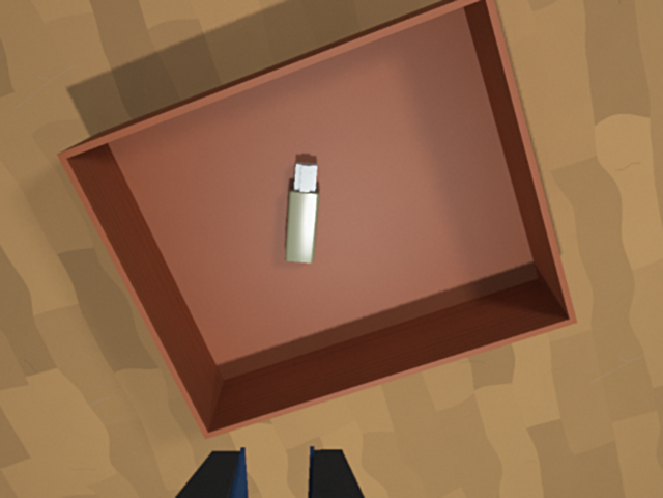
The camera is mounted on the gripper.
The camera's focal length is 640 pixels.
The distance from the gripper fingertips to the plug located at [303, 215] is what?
Around 23.4 cm.

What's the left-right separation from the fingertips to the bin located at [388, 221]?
Right by 4.7 cm.

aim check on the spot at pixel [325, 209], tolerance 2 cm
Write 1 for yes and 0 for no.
1

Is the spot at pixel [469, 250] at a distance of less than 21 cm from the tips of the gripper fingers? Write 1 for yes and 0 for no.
0

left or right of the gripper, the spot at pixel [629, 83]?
Right.

